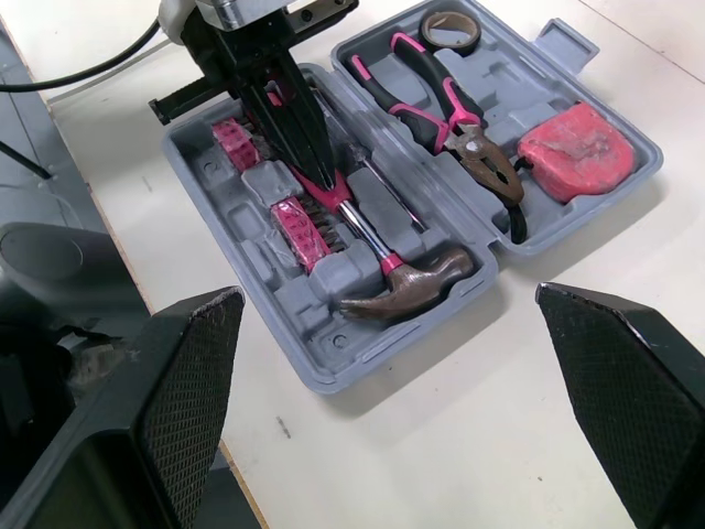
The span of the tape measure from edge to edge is 5.7 cm.
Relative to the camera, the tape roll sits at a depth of 30.7 cm.
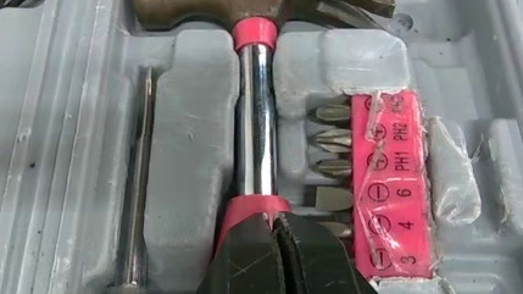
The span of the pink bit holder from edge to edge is 1.6 cm.
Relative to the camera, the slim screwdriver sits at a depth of 11.0 cm.
